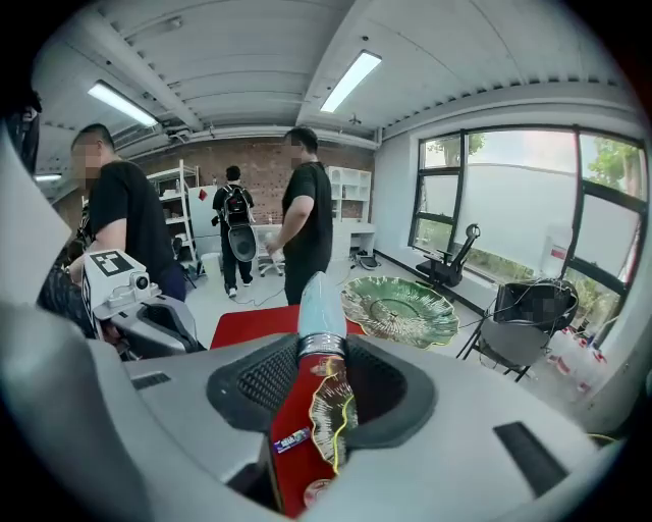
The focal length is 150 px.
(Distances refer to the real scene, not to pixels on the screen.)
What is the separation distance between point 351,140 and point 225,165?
2643 mm

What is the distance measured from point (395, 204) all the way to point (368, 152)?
1.588m

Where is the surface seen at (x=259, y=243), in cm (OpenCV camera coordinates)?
(-105.1, -26.6, 233.4)

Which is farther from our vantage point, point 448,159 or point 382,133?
point 382,133

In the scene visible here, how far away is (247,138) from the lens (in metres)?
2.436

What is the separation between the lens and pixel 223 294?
196.8 centimetres

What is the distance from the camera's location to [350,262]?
318.5 centimetres

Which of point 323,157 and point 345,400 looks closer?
point 345,400

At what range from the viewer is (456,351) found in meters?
1.114

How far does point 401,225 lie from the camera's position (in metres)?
2.881

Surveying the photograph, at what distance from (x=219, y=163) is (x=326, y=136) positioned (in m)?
2.216

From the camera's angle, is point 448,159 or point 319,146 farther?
point 319,146

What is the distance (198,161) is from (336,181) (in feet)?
9.623

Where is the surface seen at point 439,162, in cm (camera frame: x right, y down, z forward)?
(206.2, -175.9, 214.0)

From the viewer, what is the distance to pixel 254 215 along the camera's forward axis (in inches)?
119.11

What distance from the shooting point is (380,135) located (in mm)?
2770

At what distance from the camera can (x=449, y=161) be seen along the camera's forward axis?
194.4 cm

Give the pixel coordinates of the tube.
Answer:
(319, 312)
